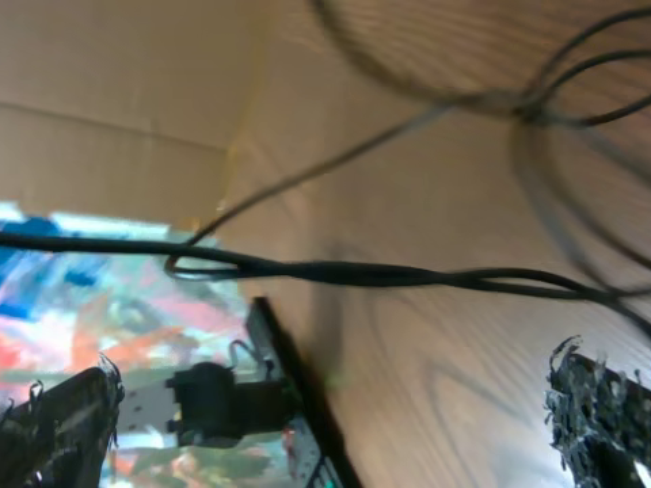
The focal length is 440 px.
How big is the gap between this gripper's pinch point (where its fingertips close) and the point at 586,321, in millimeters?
245

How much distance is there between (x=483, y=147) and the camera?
0.361m

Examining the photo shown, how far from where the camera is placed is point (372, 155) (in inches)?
19.57

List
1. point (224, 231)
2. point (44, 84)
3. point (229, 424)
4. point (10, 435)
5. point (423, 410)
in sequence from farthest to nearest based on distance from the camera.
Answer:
point (224, 231), point (44, 84), point (229, 424), point (423, 410), point (10, 435)

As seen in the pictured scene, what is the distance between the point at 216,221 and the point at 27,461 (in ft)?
3.175

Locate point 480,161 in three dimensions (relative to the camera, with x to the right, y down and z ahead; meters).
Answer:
(0.127, -0.067, 0.360)

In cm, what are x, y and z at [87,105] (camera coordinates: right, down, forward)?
(-44.4, -25.9, 80.9)

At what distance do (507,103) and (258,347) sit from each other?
484 millimetres

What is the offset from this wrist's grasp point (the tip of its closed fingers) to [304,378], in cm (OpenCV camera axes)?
(-2.6, 14.2, 48.1)

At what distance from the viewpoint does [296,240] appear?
64.4 cm

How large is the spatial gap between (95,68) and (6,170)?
25.9cm

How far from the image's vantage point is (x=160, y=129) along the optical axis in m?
0.880

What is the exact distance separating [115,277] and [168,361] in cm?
30.7

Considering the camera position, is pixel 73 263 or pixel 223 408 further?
pixel 73 263

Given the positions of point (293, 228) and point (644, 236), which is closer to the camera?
point (644, 236)

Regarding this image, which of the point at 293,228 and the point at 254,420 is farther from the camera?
the point at 293,228

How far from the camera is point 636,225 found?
0.257 metres

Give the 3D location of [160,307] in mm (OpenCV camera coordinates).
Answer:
(-412, 158, 1096)

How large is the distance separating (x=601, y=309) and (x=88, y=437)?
0.283 meters

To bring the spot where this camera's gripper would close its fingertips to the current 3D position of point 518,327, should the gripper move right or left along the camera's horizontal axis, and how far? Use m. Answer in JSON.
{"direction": "right", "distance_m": 0.140}

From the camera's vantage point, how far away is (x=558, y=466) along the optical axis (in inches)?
11.12

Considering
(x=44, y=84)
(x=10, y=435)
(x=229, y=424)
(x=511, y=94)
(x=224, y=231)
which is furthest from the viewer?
(x=224, y=231)

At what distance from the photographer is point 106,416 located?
9.1cm

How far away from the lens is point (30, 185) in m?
0.842

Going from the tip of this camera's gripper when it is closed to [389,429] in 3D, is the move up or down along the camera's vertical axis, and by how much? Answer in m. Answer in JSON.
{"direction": "down", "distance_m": 0.145}

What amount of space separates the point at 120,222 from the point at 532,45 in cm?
87.1

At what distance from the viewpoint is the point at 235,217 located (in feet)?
2.933
